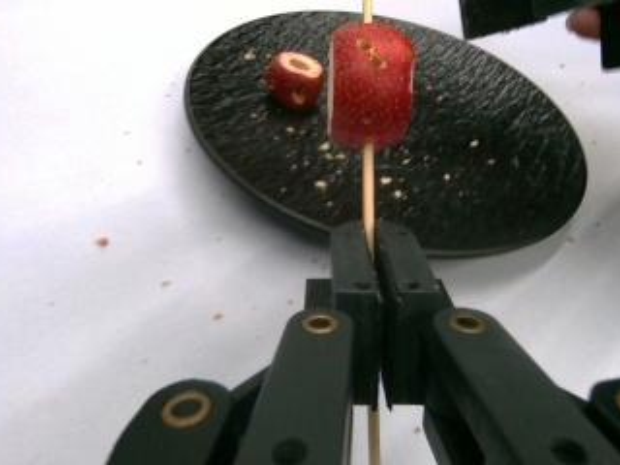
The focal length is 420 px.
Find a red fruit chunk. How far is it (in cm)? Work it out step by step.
Pixel: (372, 49)
Opposite edges: (330, 84), (411, 88)
Size in the image = sqrt((411 - 330)^2 + (88 - 84)^2) = 81 px
Physical size ≈ 1.9 cm
Depth = focal length * physical size / size in the image = 420 * 1.9 / 81 = 9.9 cm
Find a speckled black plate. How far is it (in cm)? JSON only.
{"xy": [481, 179], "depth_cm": 20.9}
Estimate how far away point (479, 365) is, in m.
0.06
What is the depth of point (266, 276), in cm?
16.5
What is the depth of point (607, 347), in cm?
16.8
